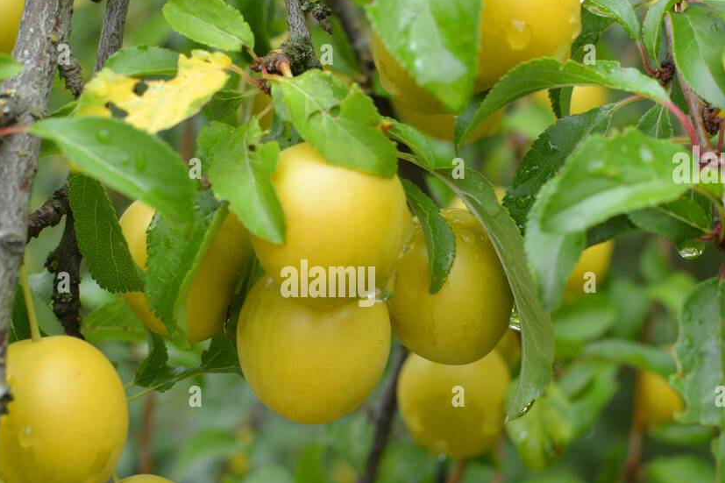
Query: Depth to the yellowing leaf near (157, 92), please. Report lengths in inches.
Result: 13
Query: What is the distance between the camera and the thick tree branch near (8, 216) (inches)?
Result: 12
Query: So how far away from us is the green leaf near (518, 287) in this picture (inches)?
Result: 14
Query: Estimate the distance that separates the yellowing leaf near (157, 92) and the green leaf near (518, 287). Report lengths in inches.
Result: 3
Query: Estimate how far from the lens pixel (88, 422) is. Report lengths in inches.
Result: 13
